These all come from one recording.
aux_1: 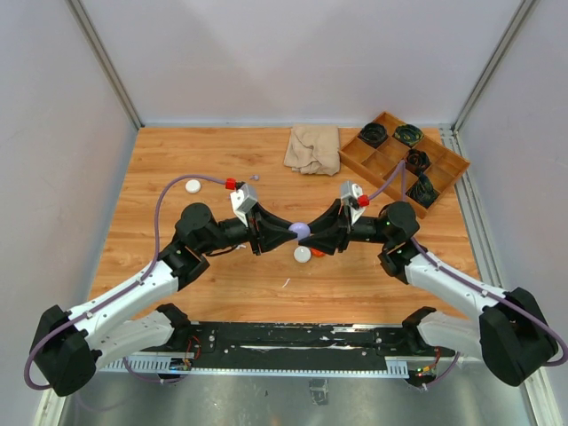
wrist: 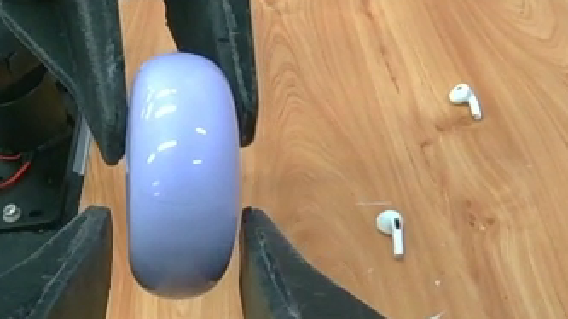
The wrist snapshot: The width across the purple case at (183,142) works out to two centimetres.
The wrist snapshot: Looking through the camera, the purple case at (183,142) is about eleven centimetres away.
